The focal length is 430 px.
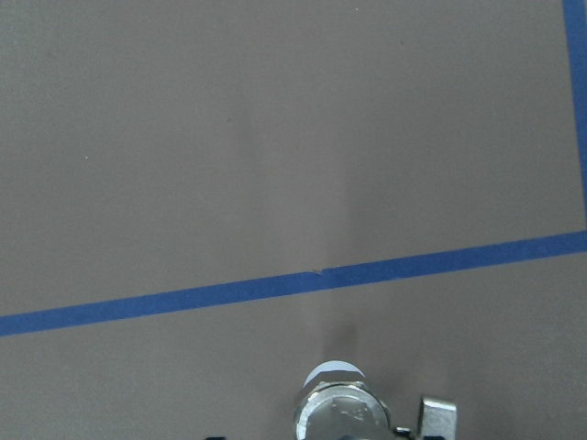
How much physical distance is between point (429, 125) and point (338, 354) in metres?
0.120

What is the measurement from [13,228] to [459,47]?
23.5cm

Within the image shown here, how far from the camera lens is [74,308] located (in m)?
0.215

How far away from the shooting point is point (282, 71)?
20.3 cm

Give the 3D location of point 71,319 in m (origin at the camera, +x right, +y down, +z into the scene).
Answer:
(-0.113, 0.050, 0.215)

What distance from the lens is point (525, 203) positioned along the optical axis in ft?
0.668

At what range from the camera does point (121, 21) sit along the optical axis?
20.4 cm

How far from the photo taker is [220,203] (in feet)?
0.684

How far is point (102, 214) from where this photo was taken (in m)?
0.211

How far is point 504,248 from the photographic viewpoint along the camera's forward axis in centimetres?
20.5

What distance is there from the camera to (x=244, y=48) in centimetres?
20.3

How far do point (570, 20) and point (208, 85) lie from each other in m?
0.172

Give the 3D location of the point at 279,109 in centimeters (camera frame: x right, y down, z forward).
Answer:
(-0.7, -5.4, 20.4)

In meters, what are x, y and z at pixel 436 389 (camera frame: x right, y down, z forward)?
(0.071, 0.083, 0.211)

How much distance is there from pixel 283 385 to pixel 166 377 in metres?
0.060

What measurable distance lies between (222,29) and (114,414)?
200mm

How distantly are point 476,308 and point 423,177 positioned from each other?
0.069 m

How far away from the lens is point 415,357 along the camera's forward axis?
21.1 cm
